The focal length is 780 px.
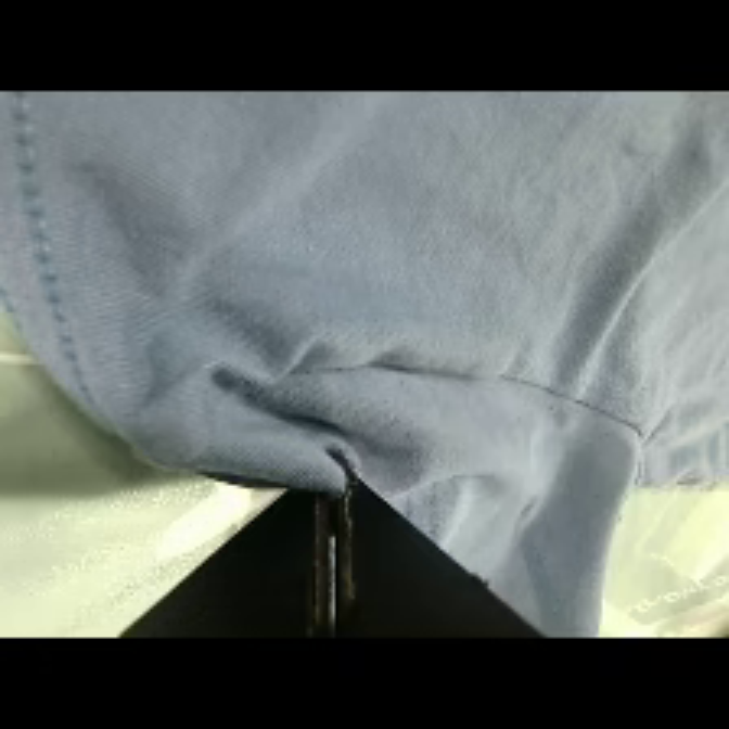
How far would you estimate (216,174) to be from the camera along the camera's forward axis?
10.2 centimetres

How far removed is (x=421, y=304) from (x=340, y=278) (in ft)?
0.074

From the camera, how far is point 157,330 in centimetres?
11.0

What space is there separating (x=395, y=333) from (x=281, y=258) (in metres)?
0.030

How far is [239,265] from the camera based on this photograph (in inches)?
4.45

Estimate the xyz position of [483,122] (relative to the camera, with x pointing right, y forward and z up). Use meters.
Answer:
(0.024, 0.133, 0.044)

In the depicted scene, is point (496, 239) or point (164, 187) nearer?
point (164, 187)

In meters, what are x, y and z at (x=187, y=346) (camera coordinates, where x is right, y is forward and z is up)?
(-0.022, 0.111, 0.004)

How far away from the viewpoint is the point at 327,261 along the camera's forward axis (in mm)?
126

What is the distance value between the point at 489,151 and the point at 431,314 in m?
0.031

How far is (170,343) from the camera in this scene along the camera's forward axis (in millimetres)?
110

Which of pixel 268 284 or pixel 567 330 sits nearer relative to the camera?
pixel 268 284

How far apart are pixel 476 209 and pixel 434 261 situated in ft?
0.041

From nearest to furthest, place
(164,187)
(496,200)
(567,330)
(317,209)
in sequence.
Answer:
(164,187)
(317,209)
(496,200)
(567,330)

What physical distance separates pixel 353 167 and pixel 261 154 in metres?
0.022

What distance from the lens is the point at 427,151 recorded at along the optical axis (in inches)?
5.13

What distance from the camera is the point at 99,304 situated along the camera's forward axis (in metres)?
0.102

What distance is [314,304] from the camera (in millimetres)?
123

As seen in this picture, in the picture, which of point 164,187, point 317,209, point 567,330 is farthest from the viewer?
point 567,330

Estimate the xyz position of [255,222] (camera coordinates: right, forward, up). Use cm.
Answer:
(-1.2, 11.1, 2.2)

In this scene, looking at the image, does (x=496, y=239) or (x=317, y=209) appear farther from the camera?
(x=496, y=239)

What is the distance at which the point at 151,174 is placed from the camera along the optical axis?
0.096 metres

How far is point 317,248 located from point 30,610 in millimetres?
79
